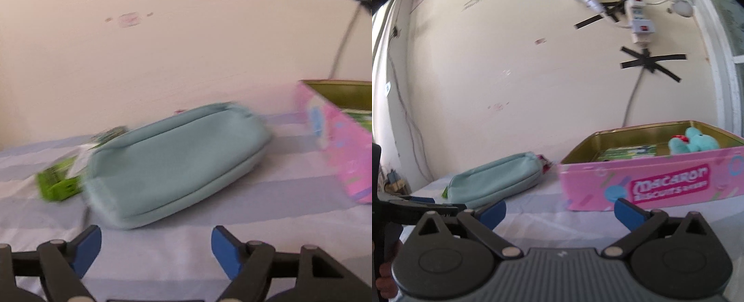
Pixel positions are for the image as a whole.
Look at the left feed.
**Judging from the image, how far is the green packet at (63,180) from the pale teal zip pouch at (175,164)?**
roughly 13.7 cm

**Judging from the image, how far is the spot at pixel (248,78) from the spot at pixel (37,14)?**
roughly 42.1 cm

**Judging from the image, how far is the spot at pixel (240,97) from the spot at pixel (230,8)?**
roughly 16.4 cm

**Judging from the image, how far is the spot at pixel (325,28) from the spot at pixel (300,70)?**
roughly 10.6 cm

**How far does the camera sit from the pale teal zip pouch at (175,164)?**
roughly 23.5 cm

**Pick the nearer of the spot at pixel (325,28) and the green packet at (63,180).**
the green packet at (63,180)

